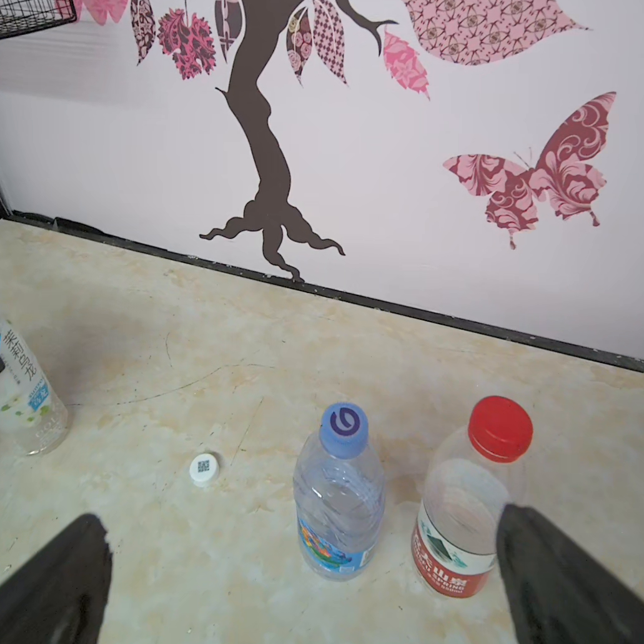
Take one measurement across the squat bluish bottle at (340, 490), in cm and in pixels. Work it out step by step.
True size ~ 6.8 cm
Edge pixels: (293, 494), (384, 488)
Size in the image = sqrt((384 - 293)**2 + (494 - 488)**2) = 91 px
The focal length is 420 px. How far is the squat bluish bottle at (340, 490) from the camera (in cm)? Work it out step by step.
Depth = focal length * true size / size in the image = 420 * 6.8 / 91 = 31.4 cm
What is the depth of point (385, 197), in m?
0.57
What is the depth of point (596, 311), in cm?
55.4
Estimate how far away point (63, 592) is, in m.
0.08
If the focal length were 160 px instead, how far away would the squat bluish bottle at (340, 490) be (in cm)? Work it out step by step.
Depth = focal length * true size / size in the image = 160 * 6.8 / 91 = 12.0 cm
